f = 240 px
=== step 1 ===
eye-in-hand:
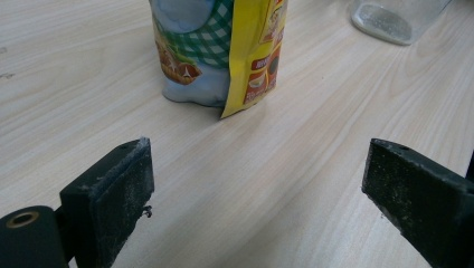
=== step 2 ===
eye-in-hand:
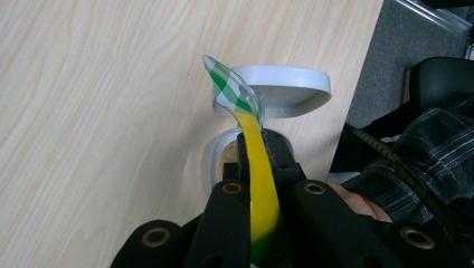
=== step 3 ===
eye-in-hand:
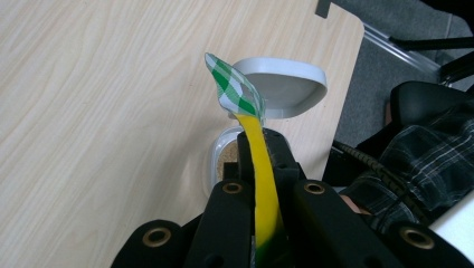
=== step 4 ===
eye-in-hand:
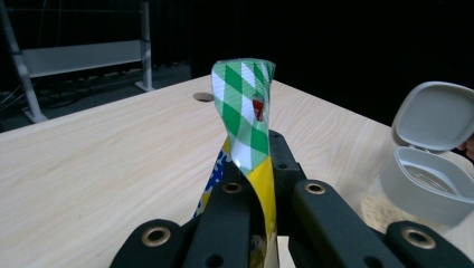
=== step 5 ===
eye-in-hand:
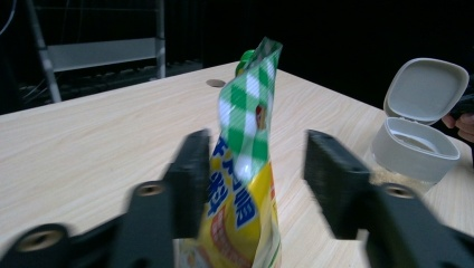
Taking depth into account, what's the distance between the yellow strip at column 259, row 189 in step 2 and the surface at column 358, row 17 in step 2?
about 0.379m
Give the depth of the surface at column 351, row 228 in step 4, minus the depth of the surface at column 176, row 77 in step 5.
-0.519m
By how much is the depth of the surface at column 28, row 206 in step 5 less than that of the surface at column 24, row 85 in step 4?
1.081m
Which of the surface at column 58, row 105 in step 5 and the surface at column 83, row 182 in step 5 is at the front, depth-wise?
the surface at column 83, row 182 in step 5
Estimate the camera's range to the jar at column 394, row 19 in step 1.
about 0.249m
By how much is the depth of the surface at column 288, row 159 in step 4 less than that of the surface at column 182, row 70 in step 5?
2.358m
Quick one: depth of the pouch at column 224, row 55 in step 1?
about 0.117m
